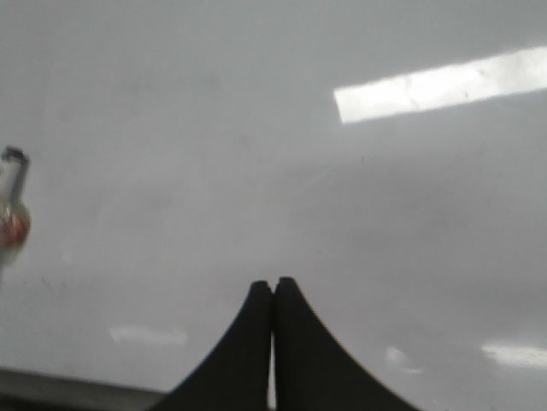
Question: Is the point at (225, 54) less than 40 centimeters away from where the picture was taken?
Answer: Yes

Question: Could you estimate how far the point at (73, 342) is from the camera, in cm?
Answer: 31.0 centimeters

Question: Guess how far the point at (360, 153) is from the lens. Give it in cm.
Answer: 25.6 centimeters

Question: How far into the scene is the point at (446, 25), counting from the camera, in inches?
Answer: 9.8 inches

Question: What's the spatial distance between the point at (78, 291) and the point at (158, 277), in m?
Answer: 0.071 meters

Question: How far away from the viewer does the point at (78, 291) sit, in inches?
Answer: 12.4 inches

